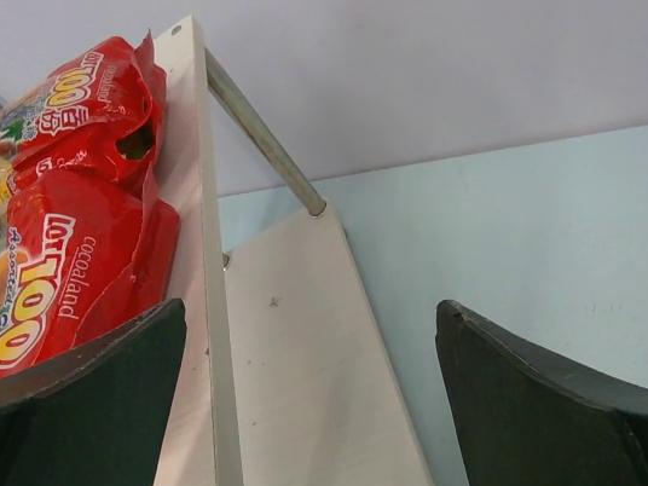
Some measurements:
Work out how far the spot at <457, 324> is from the camera's viewpoint. Answer: The camera is separated from the spot at <457, 324> by 5.0 inches.
Is it the case that the spot at <298, 422> is closer to the camera than the spot at <92, 242>? True or false? Answer: false
How far off is the spot at <418, 472> from the spot at <380, 203>? Answer: The direct distance between the spot at <380, 203> and the spot at <418, 472> works out to 15.0 inches.
Which sits further from the lens, the spot at <380, 203> or the spot at <555, 207>? Answer: Comparing the spot at <380, 203> and the spot at <555, 207>, the more distant object is the spot at <380, 203>.
Tell me how far into the scene the spot at <418, 472> sits, measured from the camera. Answer: The spot at <418, 472> is at a depth of 15.6 inches.
Tell me the distance from the viewpoint to the spot at <570, 73>. Answer: The spot at <570, 73> has a depth from the camera of 20.5 inches.
